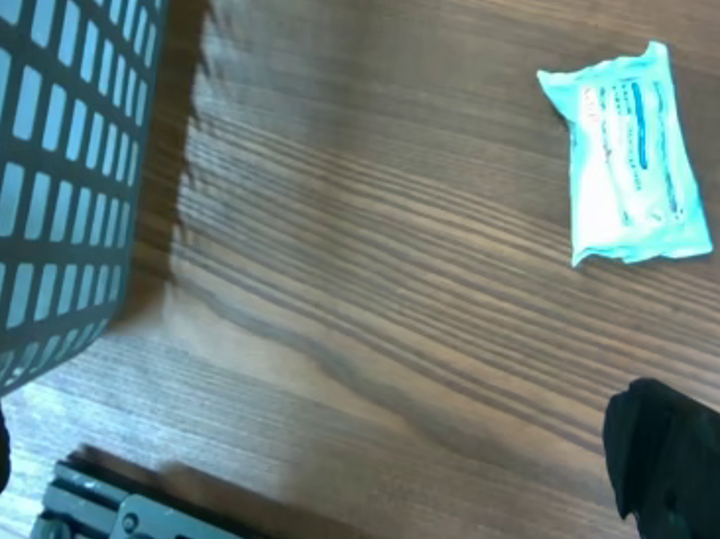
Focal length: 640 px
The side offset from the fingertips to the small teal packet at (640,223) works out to 7.1 inches to the right.
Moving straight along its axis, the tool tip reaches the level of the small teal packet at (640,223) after 9.4 inches.
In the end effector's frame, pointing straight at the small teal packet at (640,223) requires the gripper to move down.
